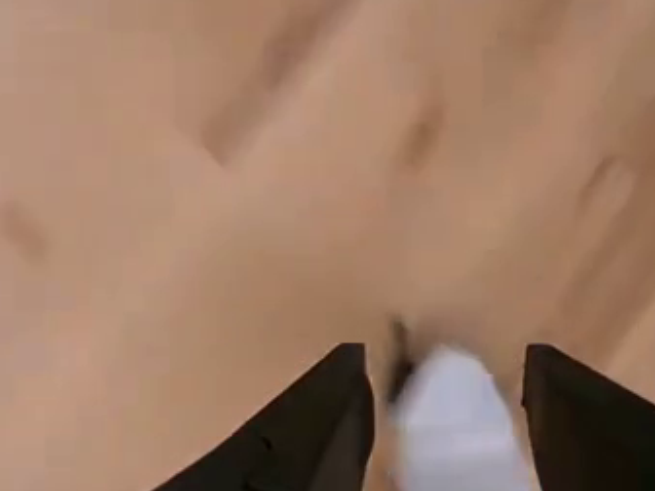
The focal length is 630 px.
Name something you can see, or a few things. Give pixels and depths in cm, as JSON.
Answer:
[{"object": "white scrap", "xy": [451, 433], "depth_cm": 21.2}]

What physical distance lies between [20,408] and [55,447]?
1.8 cm

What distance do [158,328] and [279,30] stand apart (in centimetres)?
11.4

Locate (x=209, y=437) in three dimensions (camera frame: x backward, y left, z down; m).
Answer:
(-0.229, 0.042, 0.069)

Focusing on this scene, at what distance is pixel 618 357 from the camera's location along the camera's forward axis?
250mm

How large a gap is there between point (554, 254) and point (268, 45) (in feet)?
0.444

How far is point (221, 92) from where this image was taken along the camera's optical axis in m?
0.228

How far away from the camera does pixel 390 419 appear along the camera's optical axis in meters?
0.237

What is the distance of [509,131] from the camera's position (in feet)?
0.795

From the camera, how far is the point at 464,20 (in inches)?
9.43

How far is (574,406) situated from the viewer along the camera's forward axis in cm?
7.8

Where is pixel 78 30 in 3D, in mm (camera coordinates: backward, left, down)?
(-222, 83, -72)

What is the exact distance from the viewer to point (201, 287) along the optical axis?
22.8 cm

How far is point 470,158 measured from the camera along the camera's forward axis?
24.0 cm

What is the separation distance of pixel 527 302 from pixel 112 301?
154 mm
